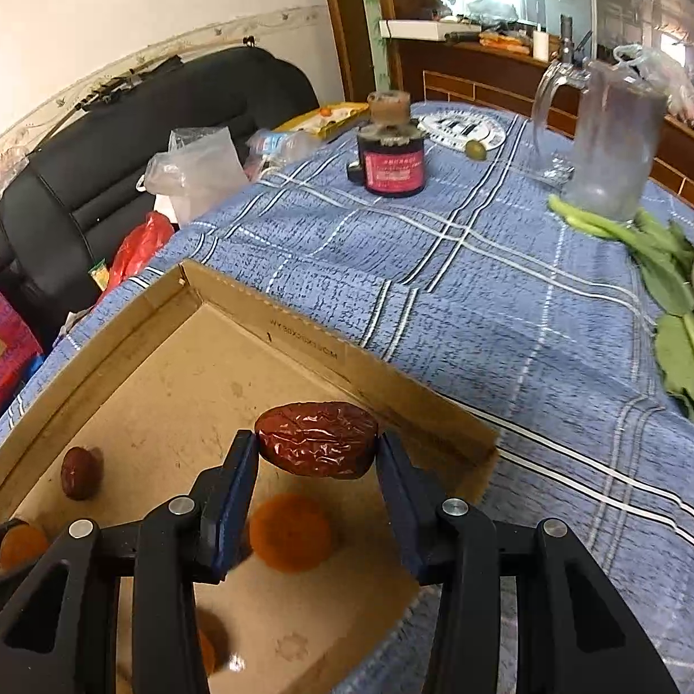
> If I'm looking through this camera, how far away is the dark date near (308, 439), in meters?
0.113 meters.
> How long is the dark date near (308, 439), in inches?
1.5 inches.
